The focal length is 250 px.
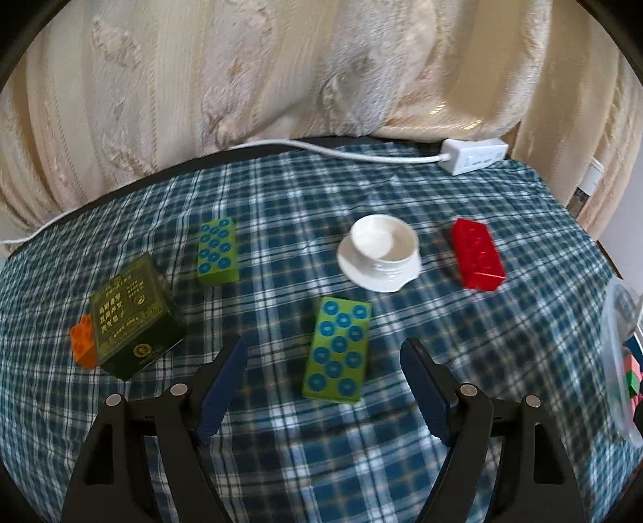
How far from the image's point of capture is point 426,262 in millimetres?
186

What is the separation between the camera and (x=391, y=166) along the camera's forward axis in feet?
0.932

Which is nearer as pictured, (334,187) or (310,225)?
(310,225)

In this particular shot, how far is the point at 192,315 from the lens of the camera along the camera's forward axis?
155 millimetres

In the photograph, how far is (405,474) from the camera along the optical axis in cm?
9.5

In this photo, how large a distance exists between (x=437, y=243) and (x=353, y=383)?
146 millimetres

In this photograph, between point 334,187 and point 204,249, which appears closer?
point 204,249

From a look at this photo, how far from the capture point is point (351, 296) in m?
0.168

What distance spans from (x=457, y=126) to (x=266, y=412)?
375 mm

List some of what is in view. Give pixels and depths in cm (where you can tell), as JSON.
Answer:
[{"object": "white cup", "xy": [380, 252], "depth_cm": 16.5}, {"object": "clear bowl", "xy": [616, 322]}, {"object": "dark green box", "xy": [134, 318], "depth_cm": 11.5}, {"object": "white power strip", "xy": [474, 156], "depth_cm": 27.5}, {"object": "red brick", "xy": [477, 254], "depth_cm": 16.6}, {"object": "counter", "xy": [281, 451], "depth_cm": 10.5}]

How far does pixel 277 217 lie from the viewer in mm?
219

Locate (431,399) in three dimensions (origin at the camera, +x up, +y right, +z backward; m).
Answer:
(-0.046, 0.039, -0.075)

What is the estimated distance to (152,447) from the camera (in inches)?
3.70

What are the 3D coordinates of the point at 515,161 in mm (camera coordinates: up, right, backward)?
(207, 361, -321)

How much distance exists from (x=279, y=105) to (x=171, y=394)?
0.316m

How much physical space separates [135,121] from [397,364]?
0.405 meters

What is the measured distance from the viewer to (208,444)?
103mm

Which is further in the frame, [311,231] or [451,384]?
[311,231]
